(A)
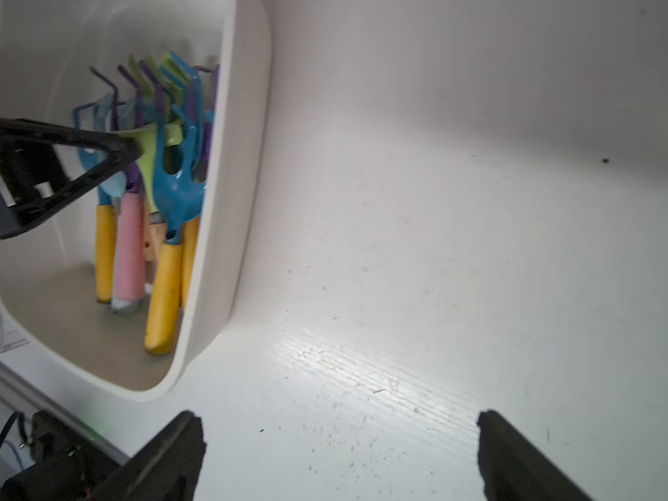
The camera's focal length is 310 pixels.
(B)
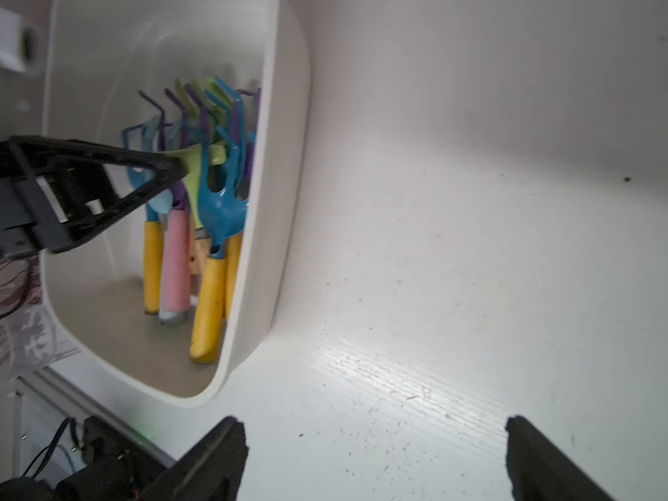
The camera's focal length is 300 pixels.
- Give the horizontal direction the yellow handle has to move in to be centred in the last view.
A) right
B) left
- A
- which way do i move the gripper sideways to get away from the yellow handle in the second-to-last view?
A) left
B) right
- B
